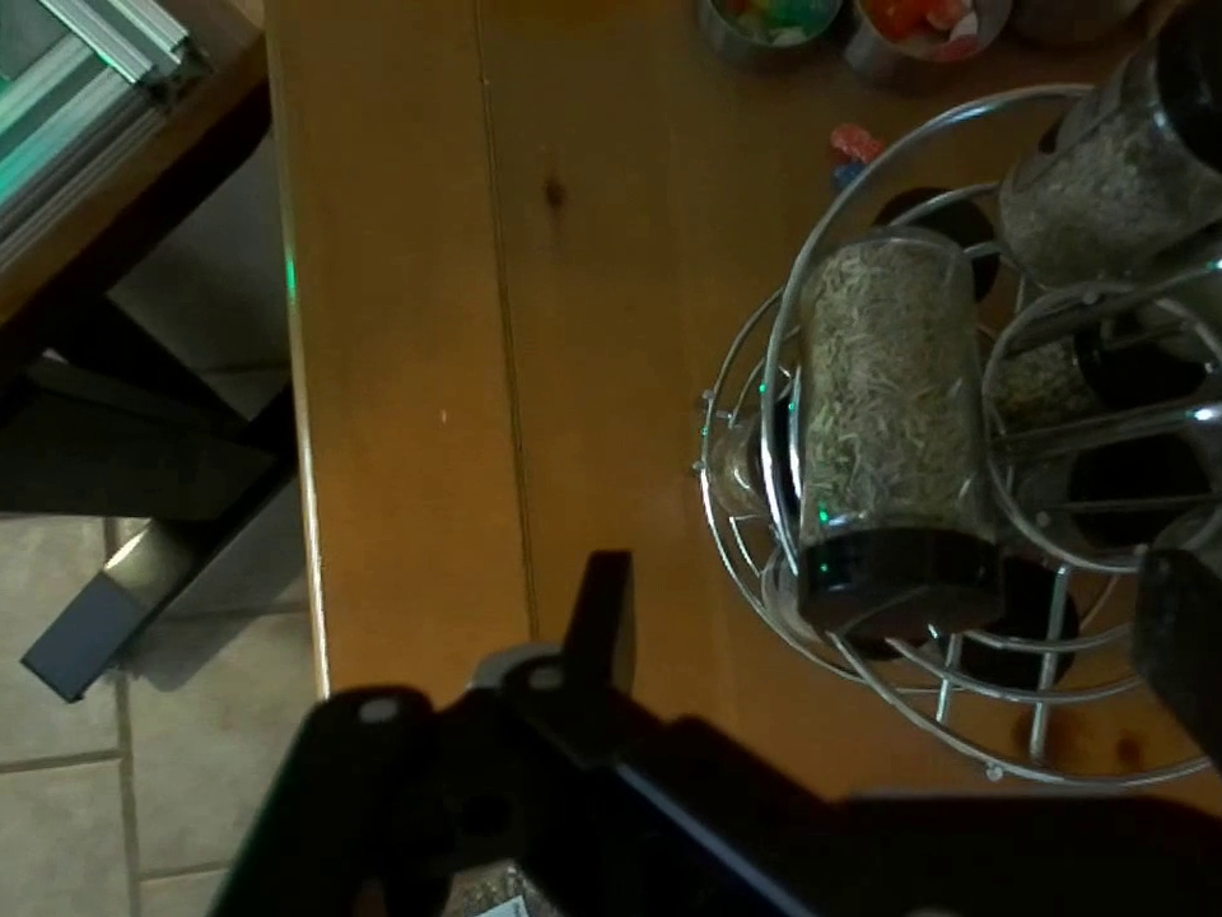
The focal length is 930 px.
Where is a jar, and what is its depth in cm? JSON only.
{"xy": [896, 555], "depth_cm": 19.2}
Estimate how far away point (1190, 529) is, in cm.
23.2
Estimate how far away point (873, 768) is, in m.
0.40
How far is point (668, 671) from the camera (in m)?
0.39
